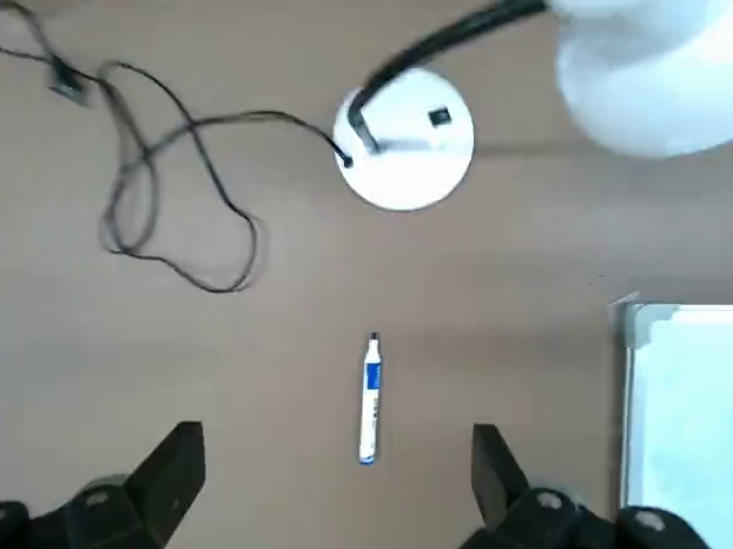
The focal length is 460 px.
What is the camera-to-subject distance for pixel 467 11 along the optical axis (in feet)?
1.507

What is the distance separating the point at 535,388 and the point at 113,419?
0.451 metres

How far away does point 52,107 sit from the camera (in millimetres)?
480

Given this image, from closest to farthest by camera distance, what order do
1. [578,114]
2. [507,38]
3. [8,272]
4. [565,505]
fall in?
[565,505] → [578,114] → [507,38] → [8,272]

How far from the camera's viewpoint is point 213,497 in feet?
1.597

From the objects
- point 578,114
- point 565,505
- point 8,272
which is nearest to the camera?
point 565,505

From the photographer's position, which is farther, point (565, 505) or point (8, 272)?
point (8, 272)

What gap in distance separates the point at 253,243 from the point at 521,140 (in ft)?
0.957

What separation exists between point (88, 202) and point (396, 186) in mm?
325

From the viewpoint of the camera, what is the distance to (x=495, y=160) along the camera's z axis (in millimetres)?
463

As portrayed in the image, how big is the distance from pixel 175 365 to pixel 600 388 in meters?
0.446

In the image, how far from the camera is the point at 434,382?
474 millimetres

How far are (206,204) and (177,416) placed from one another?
22.9cm

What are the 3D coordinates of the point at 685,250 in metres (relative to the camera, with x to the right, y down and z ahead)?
(0.321, -0.024, 0.458)

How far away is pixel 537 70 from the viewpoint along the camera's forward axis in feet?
1.503

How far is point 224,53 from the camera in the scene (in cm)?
47.1

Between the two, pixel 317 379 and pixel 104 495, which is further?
pixel 317 379

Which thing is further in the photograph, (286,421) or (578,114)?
(286,421)

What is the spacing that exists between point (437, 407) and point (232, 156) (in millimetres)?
337

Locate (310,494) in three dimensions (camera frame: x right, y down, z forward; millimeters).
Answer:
(-60, 235, 482)

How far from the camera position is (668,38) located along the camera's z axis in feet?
0.588

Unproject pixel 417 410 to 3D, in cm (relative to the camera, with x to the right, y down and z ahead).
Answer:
(5.4, 14.2, 47.5)

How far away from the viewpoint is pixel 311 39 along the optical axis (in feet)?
1.532
